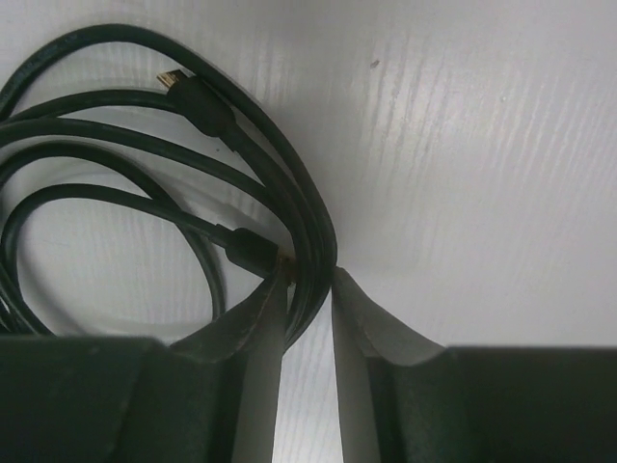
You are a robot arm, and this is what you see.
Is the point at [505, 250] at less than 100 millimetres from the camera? No.
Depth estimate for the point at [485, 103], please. Approximately 133 millimetres.
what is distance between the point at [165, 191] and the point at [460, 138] Approximately 115 millimetres.
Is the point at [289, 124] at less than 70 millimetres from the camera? No.
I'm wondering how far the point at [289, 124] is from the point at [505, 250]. Approximately 103 millimetres.
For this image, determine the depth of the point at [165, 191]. Approximately 148 millimetres.
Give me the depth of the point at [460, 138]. Approximately 138 millimetres.
